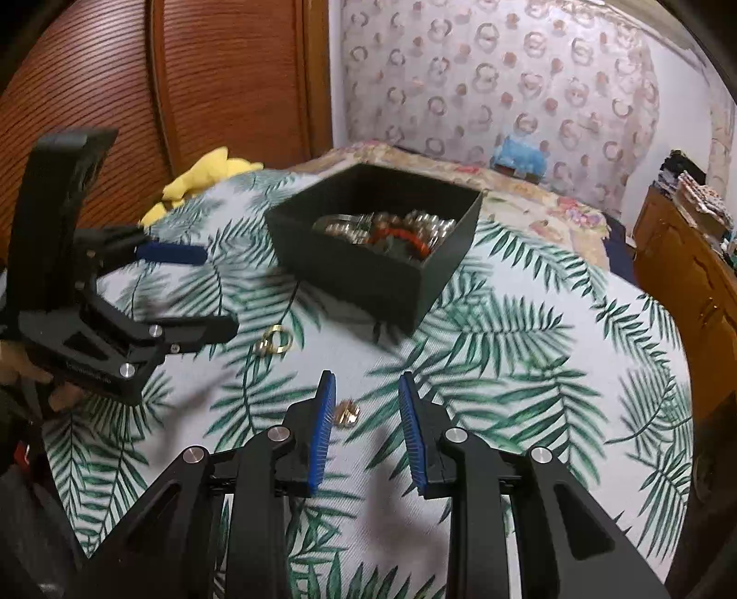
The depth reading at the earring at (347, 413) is 5.9 in.
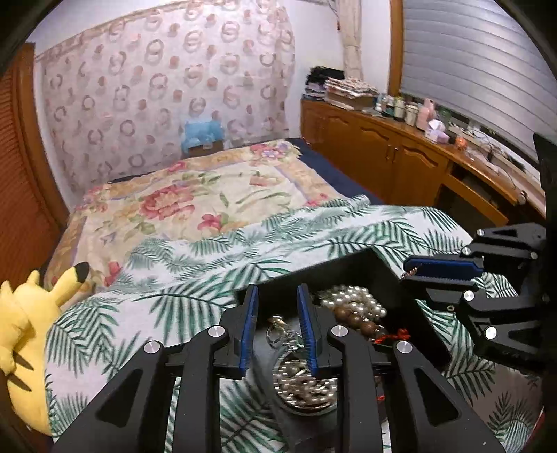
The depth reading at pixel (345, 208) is 18.0 in.
